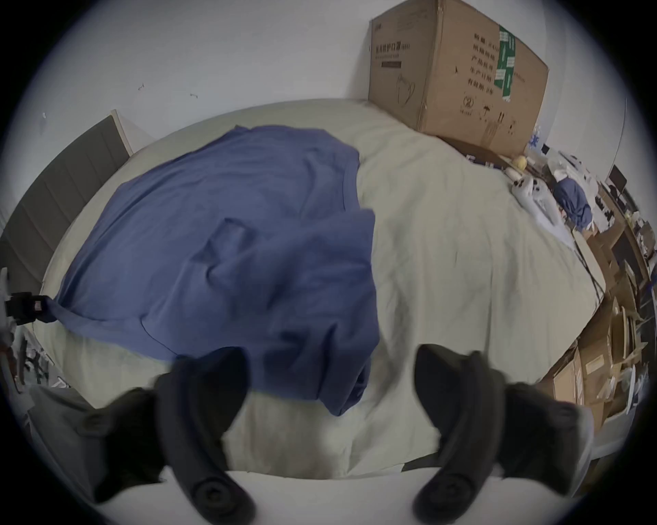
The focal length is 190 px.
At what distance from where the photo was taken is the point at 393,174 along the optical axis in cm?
26.9

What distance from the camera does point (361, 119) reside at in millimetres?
479

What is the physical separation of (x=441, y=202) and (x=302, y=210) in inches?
7.47

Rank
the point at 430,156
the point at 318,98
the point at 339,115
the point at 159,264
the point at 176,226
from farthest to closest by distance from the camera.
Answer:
the point at 318,98, the point at 339,115, the point at 430,156, the point at 176,226, the point at 159,264

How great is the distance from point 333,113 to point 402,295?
63.2 centimetres

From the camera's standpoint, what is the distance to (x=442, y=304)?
151mm

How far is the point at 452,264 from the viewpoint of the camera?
175 mm

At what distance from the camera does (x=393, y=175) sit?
268 millimetres

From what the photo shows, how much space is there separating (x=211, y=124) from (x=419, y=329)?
968 mm

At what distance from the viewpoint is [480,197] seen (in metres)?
0.254

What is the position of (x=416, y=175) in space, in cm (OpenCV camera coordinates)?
(14.1, -14.0, 27.2)

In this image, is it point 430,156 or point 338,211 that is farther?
point 430,156

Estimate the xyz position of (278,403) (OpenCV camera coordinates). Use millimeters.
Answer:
(-36, 103, 116)

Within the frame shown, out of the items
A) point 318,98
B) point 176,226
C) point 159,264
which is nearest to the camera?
point 159,264

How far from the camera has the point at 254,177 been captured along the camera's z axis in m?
0.259

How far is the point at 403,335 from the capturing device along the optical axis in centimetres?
13.8

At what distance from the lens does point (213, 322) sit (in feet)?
0.576

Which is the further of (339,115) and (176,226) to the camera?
(339,115)

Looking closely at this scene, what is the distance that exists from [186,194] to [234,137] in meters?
0.187

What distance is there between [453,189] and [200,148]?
1.770 feet

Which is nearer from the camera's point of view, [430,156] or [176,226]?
[176,226]

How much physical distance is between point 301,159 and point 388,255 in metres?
0.215

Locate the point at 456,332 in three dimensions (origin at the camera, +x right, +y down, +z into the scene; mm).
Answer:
(109, 59, 135)
